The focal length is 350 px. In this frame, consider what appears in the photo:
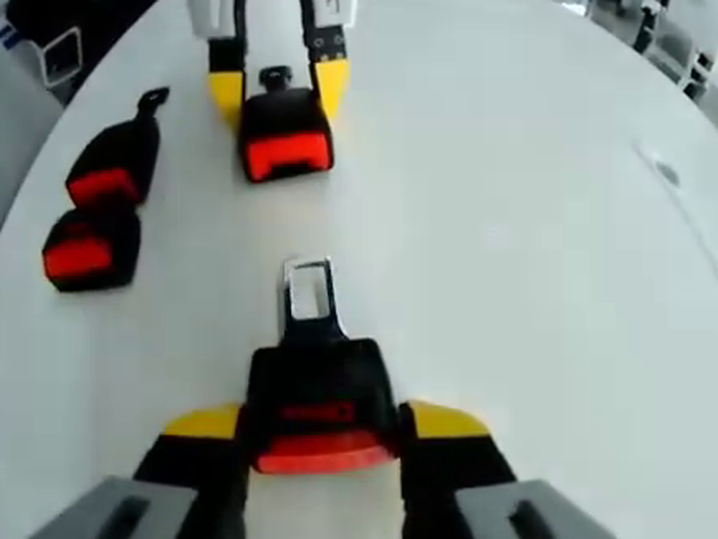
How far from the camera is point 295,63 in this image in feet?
0.920

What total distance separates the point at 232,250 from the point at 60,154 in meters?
0.210

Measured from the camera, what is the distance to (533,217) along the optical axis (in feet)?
0.642

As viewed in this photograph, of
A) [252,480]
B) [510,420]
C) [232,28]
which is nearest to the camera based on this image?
[252,480]

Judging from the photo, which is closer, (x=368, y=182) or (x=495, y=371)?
(x=495, y=371)

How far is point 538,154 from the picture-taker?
23.2 centimetres

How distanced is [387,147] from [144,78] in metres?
0.270

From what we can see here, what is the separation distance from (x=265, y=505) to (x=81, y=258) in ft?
0.450

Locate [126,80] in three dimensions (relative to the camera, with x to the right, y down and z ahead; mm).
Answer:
(-242, -203, 270)

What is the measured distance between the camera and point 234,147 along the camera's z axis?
20.9 cm

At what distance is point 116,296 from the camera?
5.72 inches

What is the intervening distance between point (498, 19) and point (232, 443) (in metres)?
0.671

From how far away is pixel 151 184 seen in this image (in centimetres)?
18.8

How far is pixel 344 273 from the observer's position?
165 mm

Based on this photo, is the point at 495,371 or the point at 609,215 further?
the point at 609,215

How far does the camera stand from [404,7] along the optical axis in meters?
0.422

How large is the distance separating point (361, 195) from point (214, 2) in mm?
144

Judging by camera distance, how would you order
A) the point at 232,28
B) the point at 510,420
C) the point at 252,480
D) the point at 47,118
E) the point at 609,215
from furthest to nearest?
the point at 47,118 > the point at 609,215 > the point at 232,28 > the point at 510,420 > the point at 252,480

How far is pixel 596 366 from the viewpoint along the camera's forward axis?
0.480 ft

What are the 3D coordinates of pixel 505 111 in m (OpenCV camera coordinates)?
(0.130, -0.133, 0.261)

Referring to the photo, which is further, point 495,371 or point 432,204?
point 432,204

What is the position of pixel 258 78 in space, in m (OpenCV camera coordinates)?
(-0.080, -0.161, 0.253)

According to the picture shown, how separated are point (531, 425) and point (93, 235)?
0.219 metres
